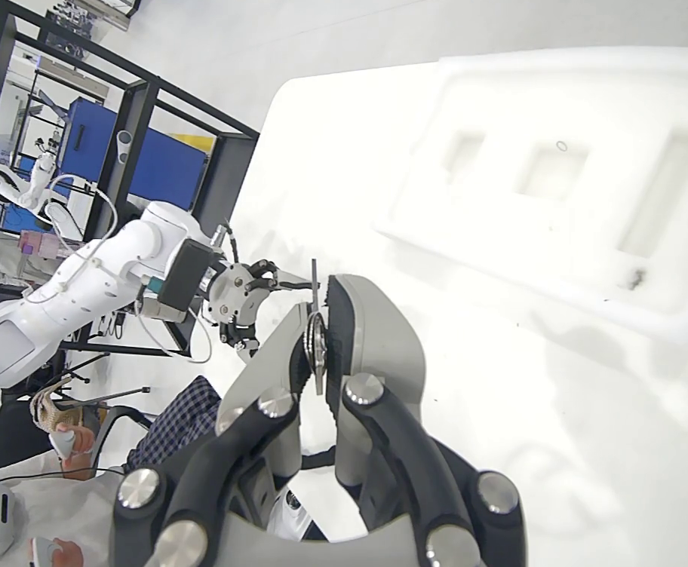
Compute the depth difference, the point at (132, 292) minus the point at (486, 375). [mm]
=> 127 mm
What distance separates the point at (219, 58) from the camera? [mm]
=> 2325 mm
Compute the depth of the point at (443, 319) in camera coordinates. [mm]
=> 391 mm
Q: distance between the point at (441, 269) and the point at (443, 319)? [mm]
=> 56 mm
